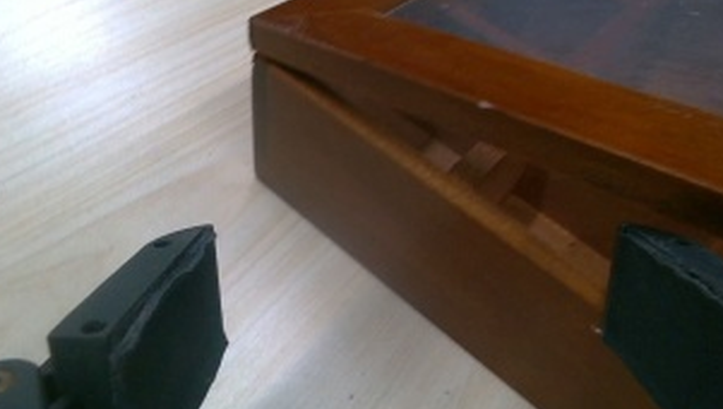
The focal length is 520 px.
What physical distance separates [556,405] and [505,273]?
0.04 meters

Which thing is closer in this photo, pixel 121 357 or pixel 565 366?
pixel 121 357

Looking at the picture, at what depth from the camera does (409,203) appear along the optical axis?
0.14 metres

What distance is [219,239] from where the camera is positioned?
0.17 meters

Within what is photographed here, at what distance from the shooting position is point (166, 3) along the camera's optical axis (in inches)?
9.39

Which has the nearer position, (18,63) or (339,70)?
(339,70)

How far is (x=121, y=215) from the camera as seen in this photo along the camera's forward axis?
16.8 centimetres

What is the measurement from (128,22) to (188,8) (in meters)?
0.03

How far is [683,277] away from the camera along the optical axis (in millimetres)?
74

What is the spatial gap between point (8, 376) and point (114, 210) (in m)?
0.12

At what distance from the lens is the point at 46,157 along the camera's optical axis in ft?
0.58

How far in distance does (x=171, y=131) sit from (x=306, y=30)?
0.262ft

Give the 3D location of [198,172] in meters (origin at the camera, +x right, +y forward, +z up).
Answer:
(-0.057, 0.184, 0.011)

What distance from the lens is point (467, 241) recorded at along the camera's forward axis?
5.22 inches

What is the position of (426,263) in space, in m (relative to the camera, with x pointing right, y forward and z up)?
(0.018, 0.147, -0.017)

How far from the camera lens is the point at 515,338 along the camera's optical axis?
13.9 centimetres

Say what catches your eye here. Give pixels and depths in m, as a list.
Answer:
- lid (575, 114): 0.096 m
